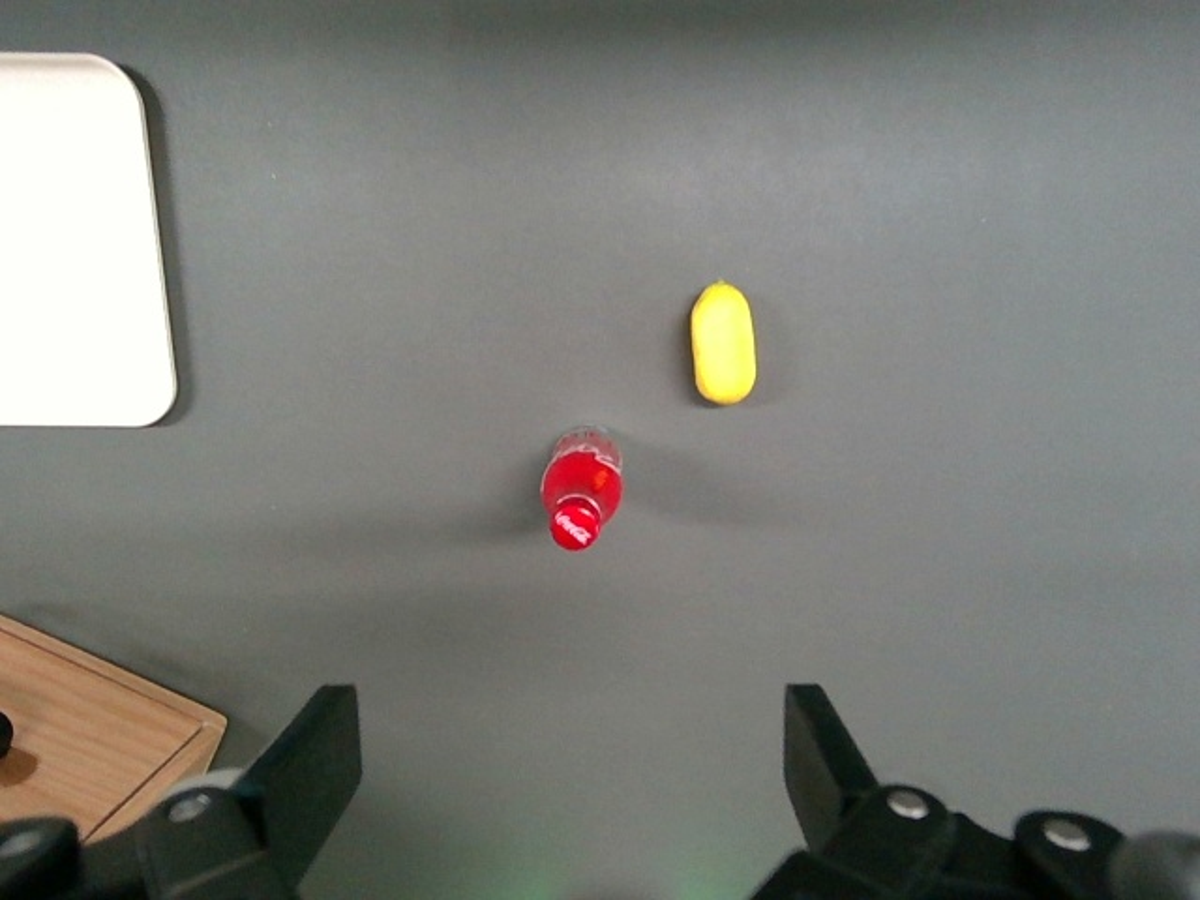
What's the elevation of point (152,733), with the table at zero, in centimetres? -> 5.8 centimetres.
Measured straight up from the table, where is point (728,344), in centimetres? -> 4.1 centimetres.
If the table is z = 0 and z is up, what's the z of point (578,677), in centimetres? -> 0.0 centimetres.
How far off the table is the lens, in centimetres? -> 56.4 centimetres.
